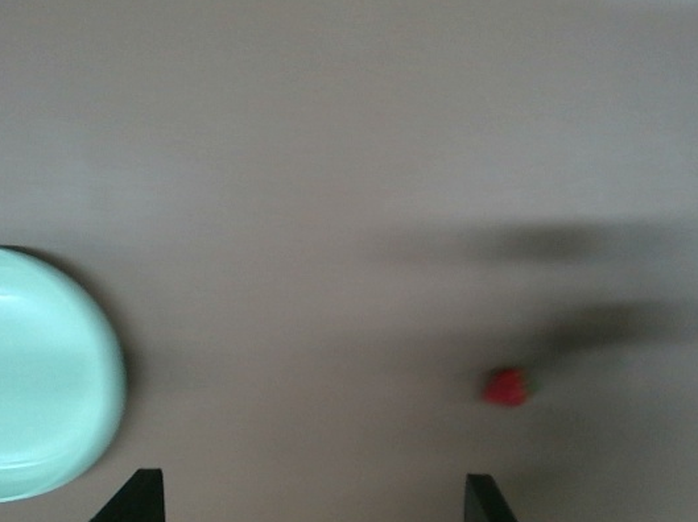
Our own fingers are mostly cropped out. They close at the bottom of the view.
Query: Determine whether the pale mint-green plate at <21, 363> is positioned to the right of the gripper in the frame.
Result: no
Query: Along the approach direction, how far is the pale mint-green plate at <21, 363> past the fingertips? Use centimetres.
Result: about 23.3 centimetres
